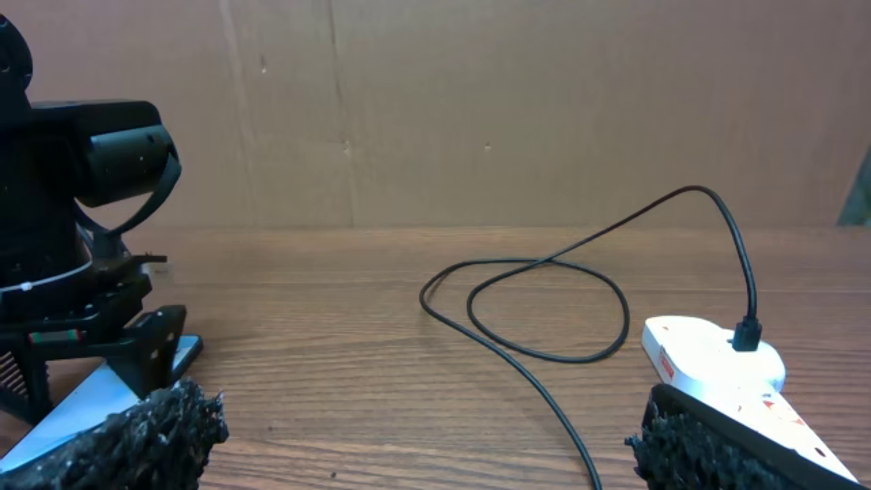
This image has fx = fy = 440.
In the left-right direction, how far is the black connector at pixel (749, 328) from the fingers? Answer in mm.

The left/right gap between the gripper fingers and the black connector at pixel (749, 328) measures 213 millimeters right.

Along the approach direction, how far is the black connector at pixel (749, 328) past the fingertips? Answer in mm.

Ignoring sideways offset, the black connector at pixel (749, 328) is ahead of the fingertips along the gripper's axis by 174 millimeters.

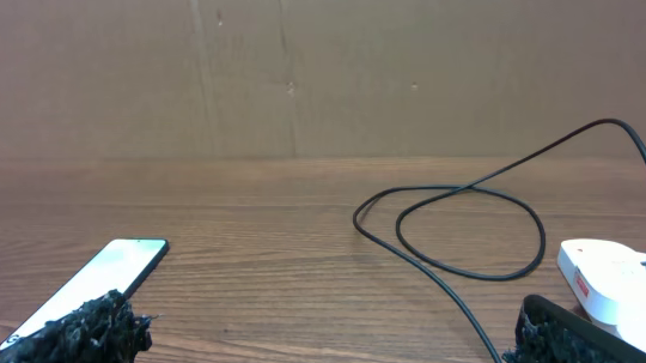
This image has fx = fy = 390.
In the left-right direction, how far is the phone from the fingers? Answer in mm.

The left/right gap between the gripper fingers and the phone measures 224 millimeters left.

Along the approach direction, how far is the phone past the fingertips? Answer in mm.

Ignoring sideways offset, the phone is ahead of the fingertips along the gripper's axis by 261 millimeters.

